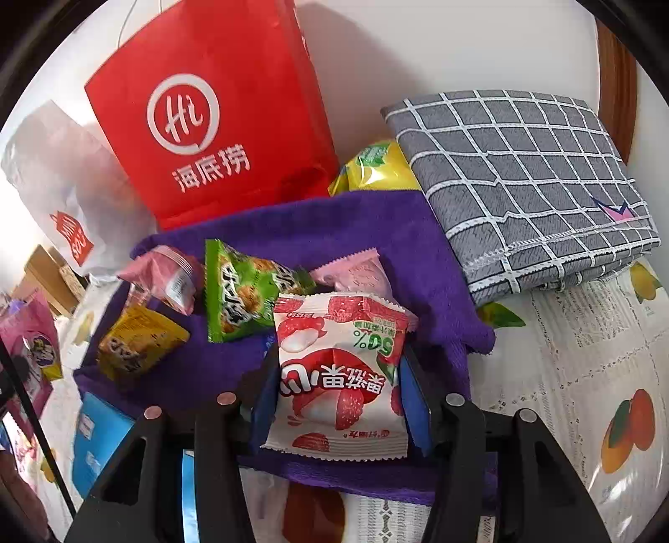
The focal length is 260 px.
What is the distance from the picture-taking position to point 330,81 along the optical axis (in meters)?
0.24

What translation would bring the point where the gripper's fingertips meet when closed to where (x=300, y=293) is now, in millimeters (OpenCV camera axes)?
(-25, -31, 29)

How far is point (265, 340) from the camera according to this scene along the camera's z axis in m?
0.17

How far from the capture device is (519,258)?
0.461ft

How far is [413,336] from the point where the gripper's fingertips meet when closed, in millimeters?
46

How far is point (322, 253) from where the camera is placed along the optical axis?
21.8cm

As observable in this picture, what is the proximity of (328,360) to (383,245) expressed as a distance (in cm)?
12.1

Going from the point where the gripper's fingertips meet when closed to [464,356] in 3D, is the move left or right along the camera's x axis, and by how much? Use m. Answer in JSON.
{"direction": "right", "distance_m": 0.059}

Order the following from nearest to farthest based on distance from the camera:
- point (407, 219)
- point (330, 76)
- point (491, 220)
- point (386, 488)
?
point (386, 488) → point (491, 220) → point (407, 219) → point (330, 76)

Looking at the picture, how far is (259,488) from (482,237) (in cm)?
19.2

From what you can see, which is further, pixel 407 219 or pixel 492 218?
pixel 407 219

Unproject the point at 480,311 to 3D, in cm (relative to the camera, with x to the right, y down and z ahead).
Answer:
(9.4, 1.8, 15.4)

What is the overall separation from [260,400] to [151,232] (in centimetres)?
32.7

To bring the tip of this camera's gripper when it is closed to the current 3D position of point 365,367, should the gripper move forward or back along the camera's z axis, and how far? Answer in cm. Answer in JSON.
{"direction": "back", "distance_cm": 3.0}

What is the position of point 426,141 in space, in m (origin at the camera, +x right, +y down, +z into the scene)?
(0.079, -0.130, 0.199)

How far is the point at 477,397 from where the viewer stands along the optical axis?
123 millimetres

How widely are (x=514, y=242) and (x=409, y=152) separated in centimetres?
12.0

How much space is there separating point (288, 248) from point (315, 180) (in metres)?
0.07

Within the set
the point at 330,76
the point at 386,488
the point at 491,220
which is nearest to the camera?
the point at 386,488

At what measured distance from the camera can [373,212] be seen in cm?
20.8

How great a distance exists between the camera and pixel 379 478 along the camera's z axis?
83mm

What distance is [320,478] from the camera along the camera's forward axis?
8.6 centimetres

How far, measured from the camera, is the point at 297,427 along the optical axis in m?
0.09

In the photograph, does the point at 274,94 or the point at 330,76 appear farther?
the point at 330,76

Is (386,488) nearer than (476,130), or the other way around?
(386,488)

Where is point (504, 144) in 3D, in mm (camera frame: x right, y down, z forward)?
(166, -141, 192)
